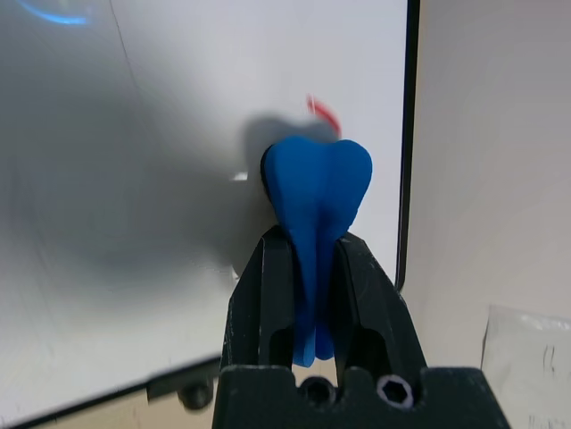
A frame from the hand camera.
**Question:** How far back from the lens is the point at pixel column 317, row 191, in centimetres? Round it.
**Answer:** Looks like 11 cm.

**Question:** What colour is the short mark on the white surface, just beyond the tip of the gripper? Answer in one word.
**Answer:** Red

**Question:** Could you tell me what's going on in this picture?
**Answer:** A black gripper with a blue piece at its tip is reaching toward a glossy white board with a dark border and a short red mark on it.

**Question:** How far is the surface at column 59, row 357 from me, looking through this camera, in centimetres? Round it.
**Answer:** 11 cm, roughly.

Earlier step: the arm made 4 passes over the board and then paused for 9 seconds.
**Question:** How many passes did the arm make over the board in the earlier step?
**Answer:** 4 passes

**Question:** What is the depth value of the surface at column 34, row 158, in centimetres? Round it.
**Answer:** Depth: 9 cm.

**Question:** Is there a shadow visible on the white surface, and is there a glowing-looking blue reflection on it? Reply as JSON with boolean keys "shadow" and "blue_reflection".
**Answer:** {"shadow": true, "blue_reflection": true}

